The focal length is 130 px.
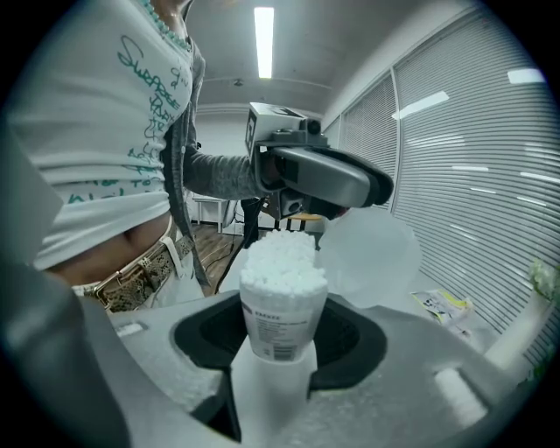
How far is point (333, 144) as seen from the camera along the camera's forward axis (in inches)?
78.82

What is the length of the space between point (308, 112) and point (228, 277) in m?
3.542

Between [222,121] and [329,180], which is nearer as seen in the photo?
[329,180]

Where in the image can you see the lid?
(372, 252)

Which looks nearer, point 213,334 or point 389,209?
point 213,334

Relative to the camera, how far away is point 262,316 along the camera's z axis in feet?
0.199

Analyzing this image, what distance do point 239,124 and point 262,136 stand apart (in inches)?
142.32

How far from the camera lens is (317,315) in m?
0.066

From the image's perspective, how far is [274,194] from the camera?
174 mm

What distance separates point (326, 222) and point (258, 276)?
2.205 m

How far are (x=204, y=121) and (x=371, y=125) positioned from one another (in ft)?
11.788

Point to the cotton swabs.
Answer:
[280, 254]

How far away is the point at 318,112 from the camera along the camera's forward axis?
2549mm

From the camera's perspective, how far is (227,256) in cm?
198.2

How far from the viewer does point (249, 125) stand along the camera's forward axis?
14.4 centimetres

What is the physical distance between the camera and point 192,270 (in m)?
0.194

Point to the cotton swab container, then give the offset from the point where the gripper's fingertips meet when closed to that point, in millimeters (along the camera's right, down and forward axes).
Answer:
[279,307], offset (6, -14, -50)

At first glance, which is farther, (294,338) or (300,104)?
(300,104)

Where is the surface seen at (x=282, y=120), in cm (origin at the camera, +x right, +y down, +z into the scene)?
(0.2, -12.5, 13.3)

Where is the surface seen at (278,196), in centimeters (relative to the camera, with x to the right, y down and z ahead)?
(-0.3, -3.8, 16.9)
